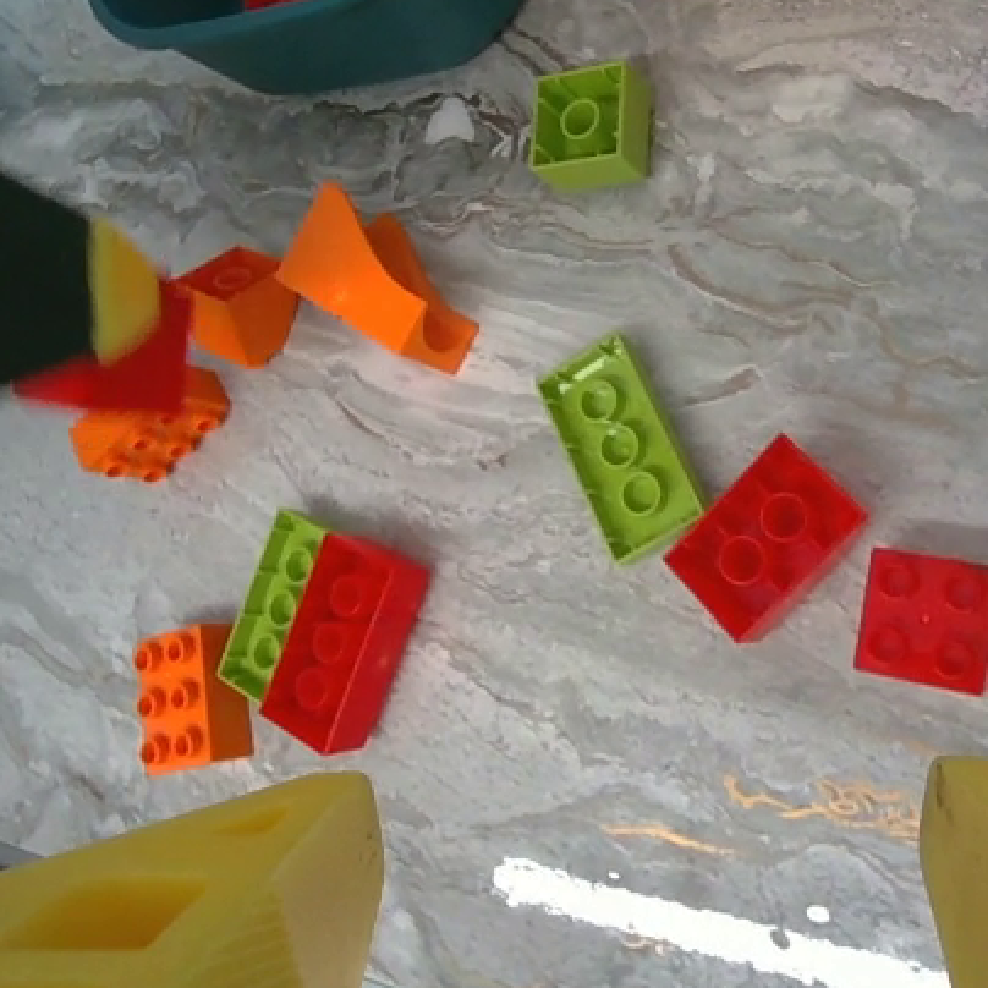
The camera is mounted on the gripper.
In the photo, is the orange oblong brick at (350, 265) right or left of the green brick at (612, 424)?
Answer: left
left or right: the small orange square plastic brick at (191, 715) position relative to gripper in the image?
Answer: left
Direction in the image for moving the orange oblong brick at (350, 265) to the small orange square plastic brick at (191, 715)? Answer up or down.
Answer: down
Up or down in the image: which way must the small orange square plastic brick at (191, 715) move to reach the green brick at (612, 424)?
Answer: up
